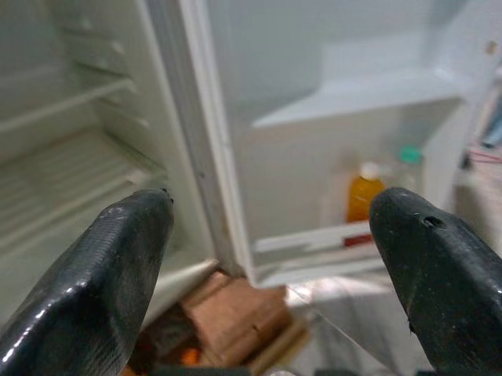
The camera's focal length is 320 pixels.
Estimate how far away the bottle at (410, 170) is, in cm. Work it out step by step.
Actual size ≈ 3.9 cm
Edge pixels: (398, 170), (421, 170)
Size in pixels = 421 - 398 = 23 px
Distance from the camera = focal length · actual size / size in pixels = 320 · 3.9 / 23 = 54.3 cm
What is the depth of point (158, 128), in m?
0.553
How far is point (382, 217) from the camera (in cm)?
9.6
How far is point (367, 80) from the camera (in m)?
0.471
